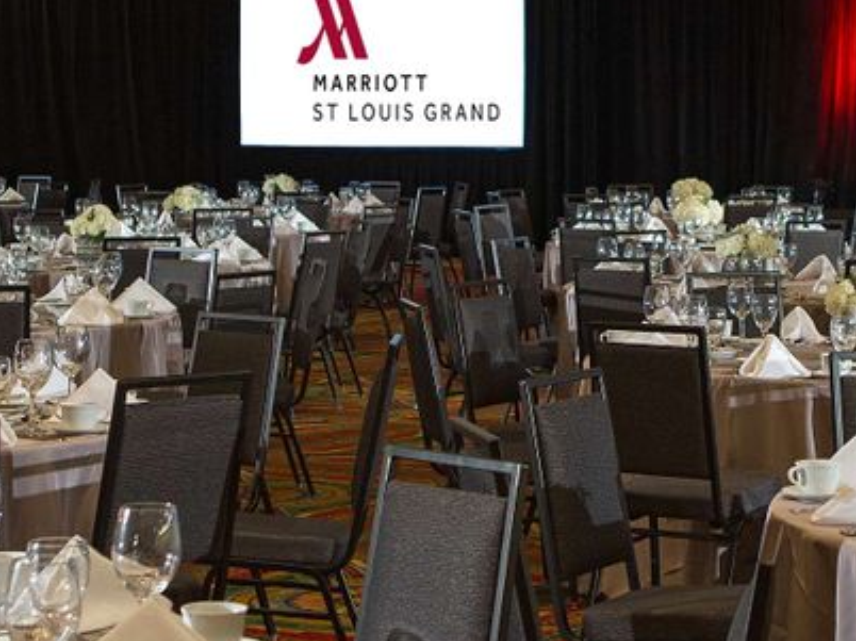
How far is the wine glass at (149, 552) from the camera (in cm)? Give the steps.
Edge pixels: (142, 501), (142, 602)
Real span ≈ 13.7 cm
Apparent span = 602 − 501 = 101 px
Focal length ≈ 2530 px
Distance = focal length × real span ÷ apparent span = 2530 × 13.7 ÷ 101 = 343.2 cm
